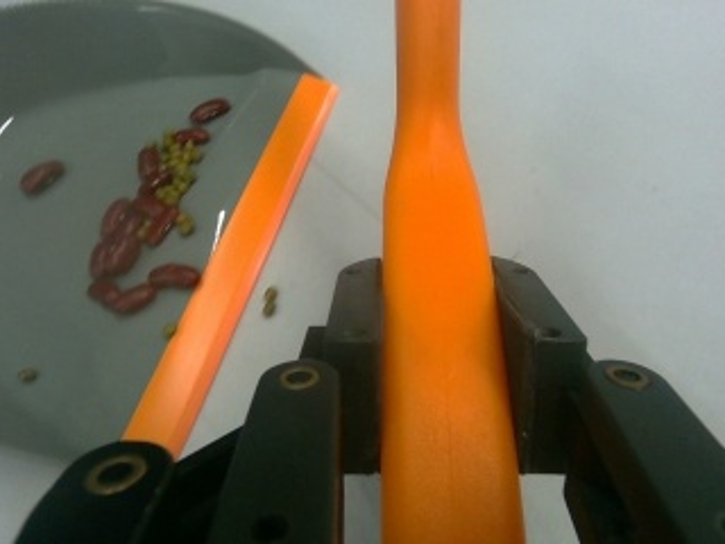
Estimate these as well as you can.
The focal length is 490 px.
Could you estimate how far the smooth orange handle at [442, 282] is from the camera in centimetres? Round it. Just the number. -> 9
Give me the range from the camera to the dozen red beans at [137, 243]. [centimetres] Round it. Just the number. -> 19
The spot at pixel [445, 245] or the spot at pixel [646, 338]: which one is farther away from the camera? -> spot at pixel [646, 338]
Tell me the distance from the viewpoint to the spot at pixel [200, 361]. [centimetres] Round it. Just the number. -> 16
How far does the camera sit from the spot at pixel [524, 255] in centimetres? Round it. Just the number. -> 18
So how far away from us is the spot at pixel [433, 116] in this picture in centimetres? Round it. Just the number. -> 12
